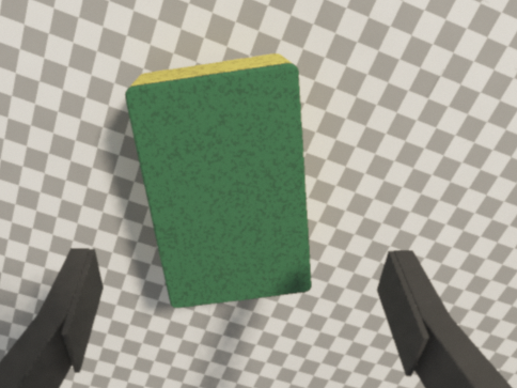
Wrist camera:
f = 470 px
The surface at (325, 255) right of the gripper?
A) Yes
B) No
A)

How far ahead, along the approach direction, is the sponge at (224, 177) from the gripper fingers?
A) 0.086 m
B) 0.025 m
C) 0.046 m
C)

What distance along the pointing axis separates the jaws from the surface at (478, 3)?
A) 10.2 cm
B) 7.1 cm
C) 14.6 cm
A)

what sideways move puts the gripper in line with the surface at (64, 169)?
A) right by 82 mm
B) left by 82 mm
B)

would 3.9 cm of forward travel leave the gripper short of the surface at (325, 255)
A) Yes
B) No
A)

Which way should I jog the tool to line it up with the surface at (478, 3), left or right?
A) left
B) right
B)

